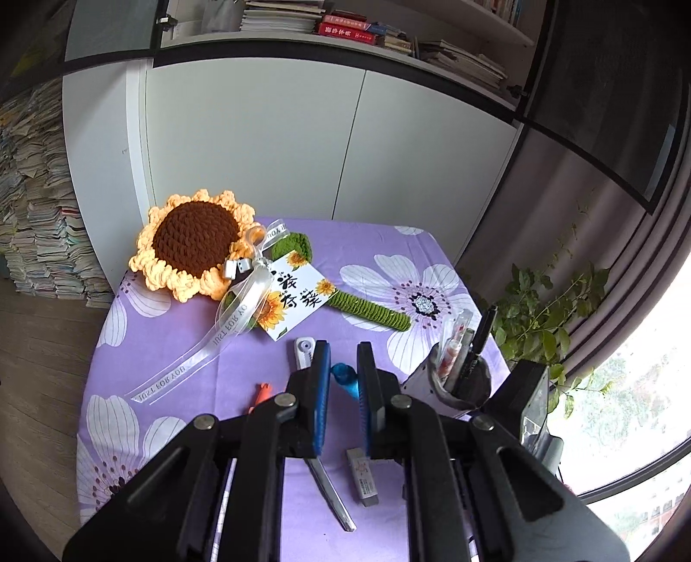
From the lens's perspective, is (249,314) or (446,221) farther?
(446,221)

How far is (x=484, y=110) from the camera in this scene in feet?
1.953

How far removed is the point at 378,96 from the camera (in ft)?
1.726

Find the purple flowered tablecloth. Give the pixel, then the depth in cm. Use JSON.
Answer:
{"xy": [172, 346], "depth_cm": 27.0}

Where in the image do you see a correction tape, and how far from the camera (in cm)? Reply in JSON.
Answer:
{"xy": [304, 350], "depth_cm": 29.5}

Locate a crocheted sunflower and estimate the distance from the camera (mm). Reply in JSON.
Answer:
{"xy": [194, 246], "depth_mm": 306}

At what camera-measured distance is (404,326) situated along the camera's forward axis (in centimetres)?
35.9

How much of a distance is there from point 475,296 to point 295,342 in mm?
643

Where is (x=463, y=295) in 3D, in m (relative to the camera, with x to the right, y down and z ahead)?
(0.210, 0.022, 0.449)

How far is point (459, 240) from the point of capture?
0.950 metres

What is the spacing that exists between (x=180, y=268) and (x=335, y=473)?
308 millimetres

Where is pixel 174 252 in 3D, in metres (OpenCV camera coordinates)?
(-0.229, -0.040, 0.297)

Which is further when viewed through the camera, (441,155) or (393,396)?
(441,155)

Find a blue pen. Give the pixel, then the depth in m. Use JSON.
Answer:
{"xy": [345, 380], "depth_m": 0.121}

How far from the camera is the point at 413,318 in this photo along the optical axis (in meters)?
0.389

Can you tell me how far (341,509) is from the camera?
0.611 ft

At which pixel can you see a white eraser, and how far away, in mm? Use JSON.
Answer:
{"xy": [362, 475], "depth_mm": 210}

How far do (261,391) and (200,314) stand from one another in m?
0.140

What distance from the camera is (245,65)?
1.328 feet

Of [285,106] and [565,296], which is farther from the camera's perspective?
[565,296]

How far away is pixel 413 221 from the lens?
84.1 cm

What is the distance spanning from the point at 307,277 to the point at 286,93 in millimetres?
450

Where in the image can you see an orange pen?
(261, 395)
